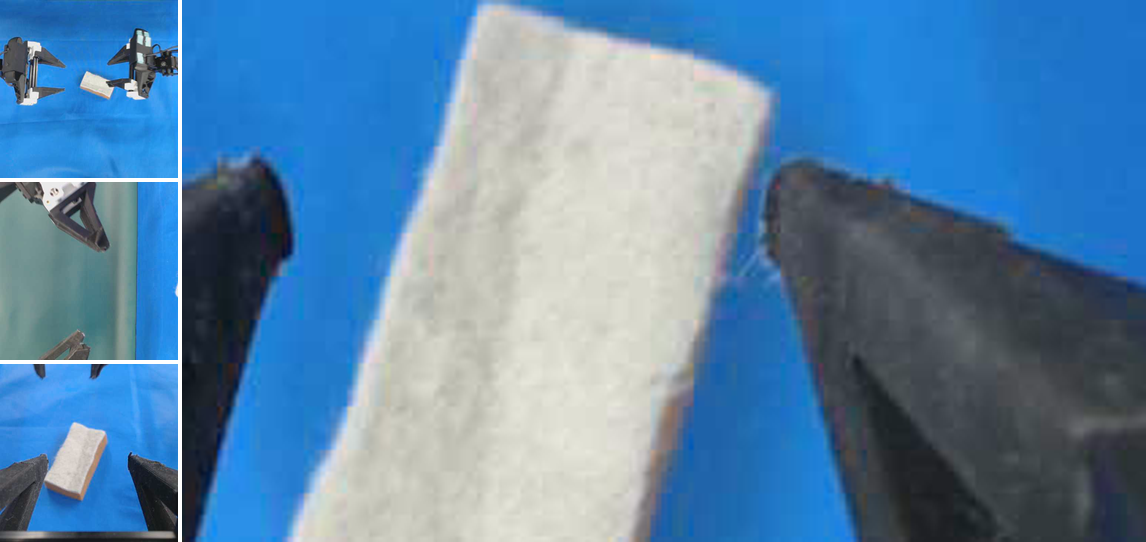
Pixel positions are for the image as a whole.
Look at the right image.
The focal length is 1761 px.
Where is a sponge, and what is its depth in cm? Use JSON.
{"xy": [537, 329], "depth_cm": 30.2}
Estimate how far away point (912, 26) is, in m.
0.348
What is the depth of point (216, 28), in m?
0.350
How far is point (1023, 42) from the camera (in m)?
0.347
